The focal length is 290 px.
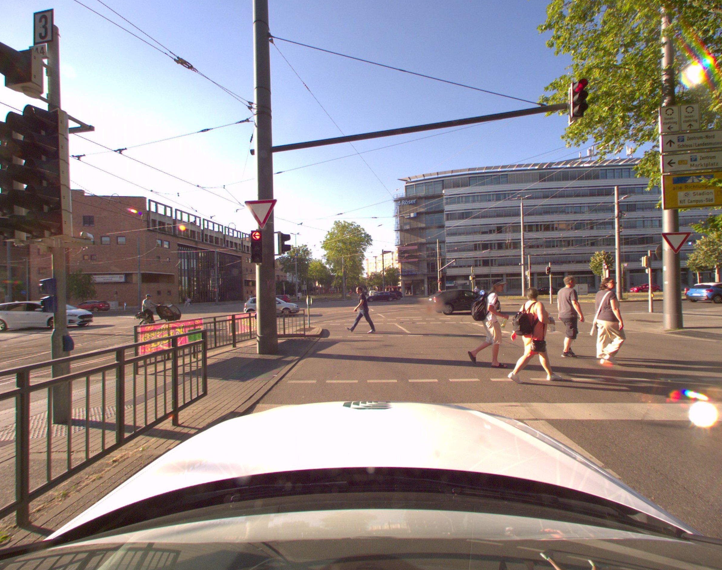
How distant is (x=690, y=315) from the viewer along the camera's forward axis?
13.5 meters

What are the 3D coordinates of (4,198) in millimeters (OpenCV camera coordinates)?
(-3997, -957, 3324)

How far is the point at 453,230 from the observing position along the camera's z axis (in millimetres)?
59927

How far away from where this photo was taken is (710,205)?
991cm

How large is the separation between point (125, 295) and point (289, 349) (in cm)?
6053

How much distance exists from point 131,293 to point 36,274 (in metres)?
15.4

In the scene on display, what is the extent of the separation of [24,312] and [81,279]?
1546 inches

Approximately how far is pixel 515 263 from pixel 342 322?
5369 centimetres

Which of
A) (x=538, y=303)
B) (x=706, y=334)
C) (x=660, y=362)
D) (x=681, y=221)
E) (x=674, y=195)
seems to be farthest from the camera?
(x=681, y=221)

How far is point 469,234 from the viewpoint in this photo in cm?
5931

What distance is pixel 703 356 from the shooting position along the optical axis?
252 inches

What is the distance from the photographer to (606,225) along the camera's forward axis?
57.0 metres

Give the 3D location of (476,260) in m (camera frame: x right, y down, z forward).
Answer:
(23.61, -4.88, 59.45)

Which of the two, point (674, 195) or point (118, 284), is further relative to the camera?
point (118, 284)

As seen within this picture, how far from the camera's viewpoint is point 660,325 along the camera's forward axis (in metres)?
10.9

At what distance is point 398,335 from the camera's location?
10.0 metres

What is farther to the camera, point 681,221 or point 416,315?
point 681,221

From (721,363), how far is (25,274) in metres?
87.6

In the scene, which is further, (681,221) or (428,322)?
(681,221)

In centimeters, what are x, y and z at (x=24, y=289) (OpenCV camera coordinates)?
(-5283, 69, 4624)

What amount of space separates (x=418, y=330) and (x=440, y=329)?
3.23 feet

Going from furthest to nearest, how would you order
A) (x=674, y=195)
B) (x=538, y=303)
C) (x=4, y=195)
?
(x=674, y=195), (x=538, y=303), (x=4, y=195)

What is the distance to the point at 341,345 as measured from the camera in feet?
28.0
